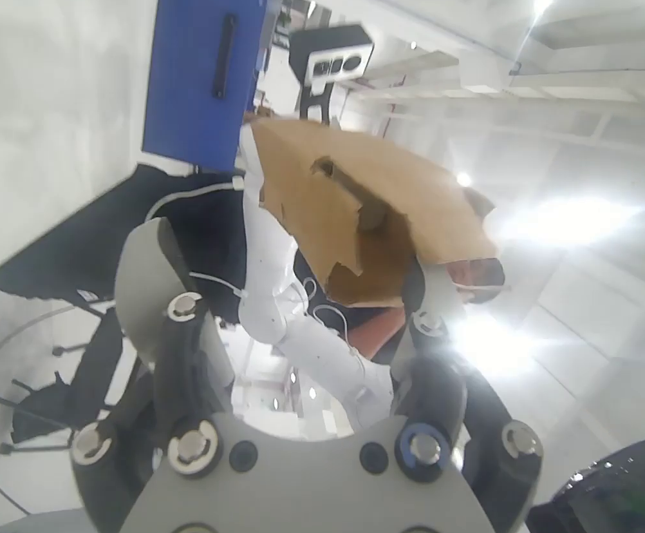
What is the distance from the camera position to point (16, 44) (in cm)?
17.8

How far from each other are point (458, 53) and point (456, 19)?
0.547 meters

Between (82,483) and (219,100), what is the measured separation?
583 millimetres

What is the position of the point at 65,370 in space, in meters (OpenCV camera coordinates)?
(-1.535, 0.629, 1.753)

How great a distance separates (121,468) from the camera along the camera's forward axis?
7.1 cm

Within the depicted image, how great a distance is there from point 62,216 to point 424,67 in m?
7.705

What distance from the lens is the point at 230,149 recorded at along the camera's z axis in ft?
1.872

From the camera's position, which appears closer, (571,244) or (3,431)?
(3,431)

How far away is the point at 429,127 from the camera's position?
685.1 cm

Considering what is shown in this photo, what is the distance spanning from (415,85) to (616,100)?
3662mm

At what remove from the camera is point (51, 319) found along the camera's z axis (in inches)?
62.23

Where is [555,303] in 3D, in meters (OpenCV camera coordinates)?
(3.616, 0.582, 4.818)

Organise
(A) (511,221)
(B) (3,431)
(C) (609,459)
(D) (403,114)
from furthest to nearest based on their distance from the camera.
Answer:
(D) (403,114) > (A) (511,221) > (B) (3,431) > (C) (609,459)

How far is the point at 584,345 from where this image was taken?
4314mm

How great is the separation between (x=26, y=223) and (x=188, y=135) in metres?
0.348

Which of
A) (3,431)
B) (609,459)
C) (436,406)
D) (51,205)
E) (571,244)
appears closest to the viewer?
(436,406)

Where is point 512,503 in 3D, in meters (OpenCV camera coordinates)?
(0.042, 0.052, 0.068)

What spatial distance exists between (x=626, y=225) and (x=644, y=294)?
1.001 m

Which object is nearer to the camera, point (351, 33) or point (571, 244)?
point (351, 33)

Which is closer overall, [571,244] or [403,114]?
[571,244]

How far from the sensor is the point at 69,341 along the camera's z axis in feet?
5.830

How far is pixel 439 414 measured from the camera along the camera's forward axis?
7.2cm

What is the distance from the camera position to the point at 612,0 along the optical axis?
3.353 metres
